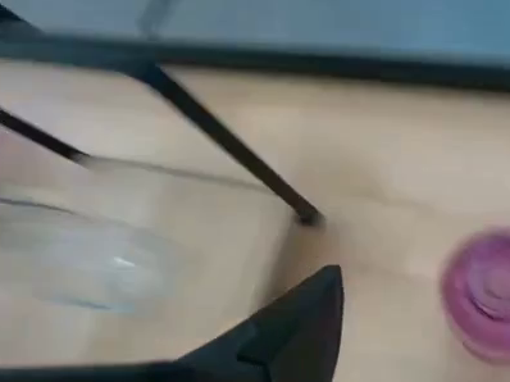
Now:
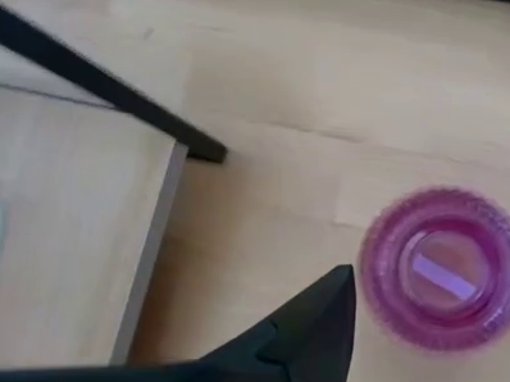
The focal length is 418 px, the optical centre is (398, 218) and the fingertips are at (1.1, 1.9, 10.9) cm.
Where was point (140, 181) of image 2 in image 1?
[262, 236]
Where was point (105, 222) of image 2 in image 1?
[235, 267]
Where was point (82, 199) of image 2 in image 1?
[220, 250]
